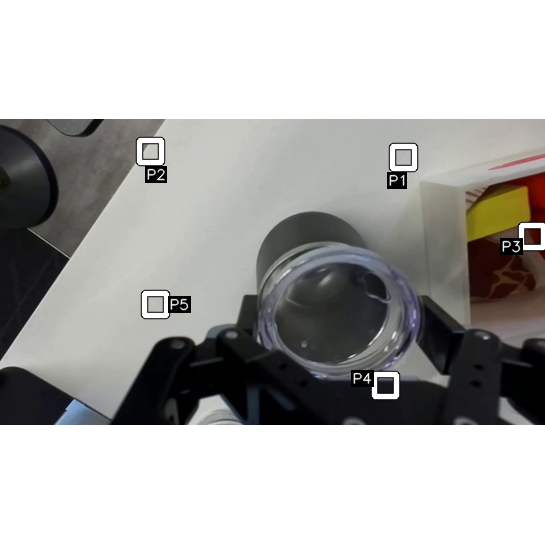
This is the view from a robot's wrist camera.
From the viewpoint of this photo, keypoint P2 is 10 inches away.
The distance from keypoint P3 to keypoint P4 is 10 inches.
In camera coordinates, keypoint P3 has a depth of 10 inches.
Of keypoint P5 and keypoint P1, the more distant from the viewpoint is keypoint P5.
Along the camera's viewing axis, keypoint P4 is 4 inches out.
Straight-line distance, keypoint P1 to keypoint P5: 10 inches.
